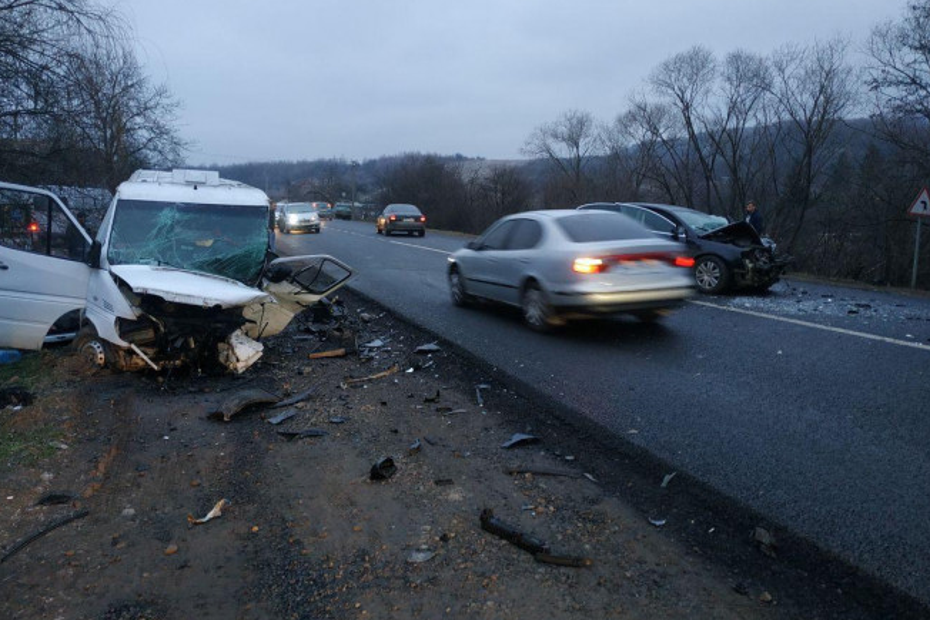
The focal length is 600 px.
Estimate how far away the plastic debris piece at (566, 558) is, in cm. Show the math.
Edges: (534, 556), (591, 564)
Physical size: about 29.6 cm
Size in pixels = sqrt((591 - 534)^2 + (564 - 556)^2) = 58 px
Depth = focal length * physical size / size in pixels = 600 * 29.6 / 58 = 306.2 cm
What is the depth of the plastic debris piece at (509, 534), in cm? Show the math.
Edges: (481, 510), (547, 551)
Physical size: about 42.8 cm
Size in pixels = sqrt((547 - 481)^2 + (551 - 510)^2) = 78 px
Depth = focal length * physical size / size in pixels = 600 * 42.8 / 78 = 329.2 cm
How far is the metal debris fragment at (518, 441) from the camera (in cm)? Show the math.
Edges: (501, 446), (538, 438)
Physical size: about 29.4 cm
Size in pixels = sqrt((538 - 501)^2 + (446 - 438)^2) = 38 px
Depth = focal length * physical size / size in pixels = 600 * 29.4 / 38 = 464.2 cm
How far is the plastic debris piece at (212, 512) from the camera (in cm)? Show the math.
Edges: (191, 525), (228, 501)
Physical size: about 27.1 cm
Size in pixels = sqrt((228 - 191)^2 + (525 - 501)^2) = 44 px
Depth = focal length * physical size / size in pixels = 600 * 27.1 / 44 = 369.5 cm
